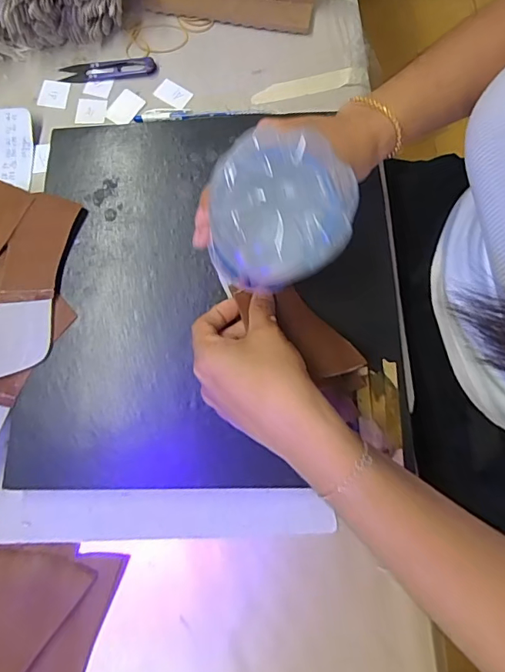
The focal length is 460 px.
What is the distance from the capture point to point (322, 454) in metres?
0.290

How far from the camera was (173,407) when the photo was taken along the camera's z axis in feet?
1.283

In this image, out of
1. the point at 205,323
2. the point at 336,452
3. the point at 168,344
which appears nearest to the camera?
the point at 336,452

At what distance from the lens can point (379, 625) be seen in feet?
1.383

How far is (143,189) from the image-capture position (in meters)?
0.391

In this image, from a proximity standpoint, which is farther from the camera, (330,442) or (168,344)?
(168,344)

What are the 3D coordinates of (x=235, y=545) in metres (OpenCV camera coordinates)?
(-0.013, 0.142, 0.409)

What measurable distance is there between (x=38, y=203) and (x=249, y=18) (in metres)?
0.285

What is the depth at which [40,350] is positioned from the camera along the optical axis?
387 millimetres

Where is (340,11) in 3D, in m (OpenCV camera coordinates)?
(0.095, -0.344, 0.410)

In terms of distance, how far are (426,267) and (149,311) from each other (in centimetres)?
24.7

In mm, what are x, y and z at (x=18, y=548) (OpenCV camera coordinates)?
(-176, 145, 410)

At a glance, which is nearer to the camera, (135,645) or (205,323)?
(205,323)

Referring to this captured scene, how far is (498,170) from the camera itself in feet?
0.778

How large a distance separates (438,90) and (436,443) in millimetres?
310

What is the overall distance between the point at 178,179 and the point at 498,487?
15.28 inches

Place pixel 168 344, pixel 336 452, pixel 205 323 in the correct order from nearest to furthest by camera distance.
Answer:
pixel 336 452
pixel 205 323
pixel 168 344

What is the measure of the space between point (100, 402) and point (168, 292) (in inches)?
3.86

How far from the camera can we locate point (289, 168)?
6.90 inches

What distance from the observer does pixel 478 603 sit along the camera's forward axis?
0.944 feet

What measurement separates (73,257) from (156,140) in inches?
5.02

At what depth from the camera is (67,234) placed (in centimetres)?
39.1

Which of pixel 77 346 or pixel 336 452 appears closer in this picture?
pixel 336 452
